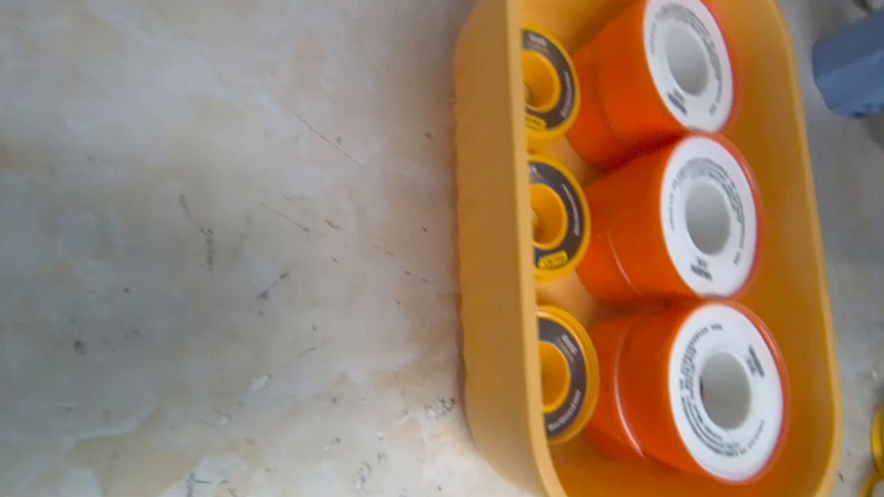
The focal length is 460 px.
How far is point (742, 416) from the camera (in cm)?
19.9
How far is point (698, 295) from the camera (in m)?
0.201
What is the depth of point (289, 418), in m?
0.186
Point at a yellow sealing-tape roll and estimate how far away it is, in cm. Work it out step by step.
Location: (545, 61)
Edge pixels: (547, 32), (554, 140)
Apparent size = √((554 − 547)² + (140 − 32)²) = 108 px
Real size ≈ 5.2 cm
Distance = focal length × real size / apparent size = 460 × 5.2 / 108 = 22.1 cm
